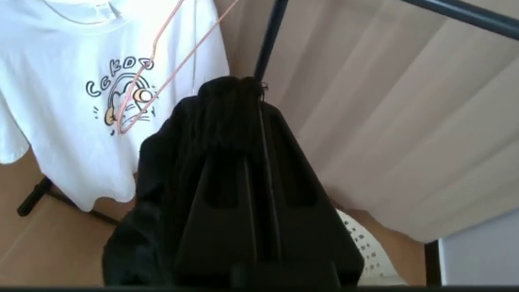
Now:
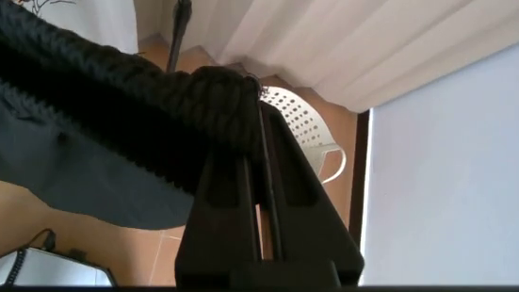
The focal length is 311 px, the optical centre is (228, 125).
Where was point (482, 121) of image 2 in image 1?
out of view
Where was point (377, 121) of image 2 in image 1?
[448, 254]
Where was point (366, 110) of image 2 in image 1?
[434, 241]
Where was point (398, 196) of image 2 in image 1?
out of view
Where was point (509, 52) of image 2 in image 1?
out of view
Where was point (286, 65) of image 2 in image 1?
[338, 185]
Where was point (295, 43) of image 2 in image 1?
[346, 164]
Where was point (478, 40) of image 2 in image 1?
out of view
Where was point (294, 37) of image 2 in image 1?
[344, 157]
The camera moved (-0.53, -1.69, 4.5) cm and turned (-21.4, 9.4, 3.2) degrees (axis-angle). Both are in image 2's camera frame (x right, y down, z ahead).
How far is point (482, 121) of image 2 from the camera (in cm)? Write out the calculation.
Same point in image 1: out of view, so can't triangulate
Depth by eye ≈ 98.4 cm
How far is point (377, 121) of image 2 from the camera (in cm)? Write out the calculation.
Same point in image 1: (448, 254)
Lens distortion: small
Without the rotation = (448, 254) rotated by (21.4, -9.4, -3.2) degrees = (370, 116)
Parallax in x = 370 - 377 = -7 px, too small to triangulate
Depth by eye ≈ 148.1 cm
